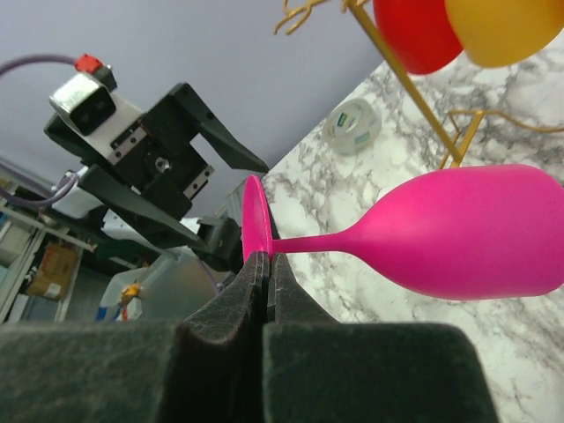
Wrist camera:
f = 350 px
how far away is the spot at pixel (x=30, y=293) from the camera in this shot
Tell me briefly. 210.4 centimetres.
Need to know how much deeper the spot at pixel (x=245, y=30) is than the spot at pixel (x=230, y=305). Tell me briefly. Roughly 61.4 centimetres farther from the camera.
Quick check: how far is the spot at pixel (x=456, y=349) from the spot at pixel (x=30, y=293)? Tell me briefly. Looks like 265.2 centimetres.
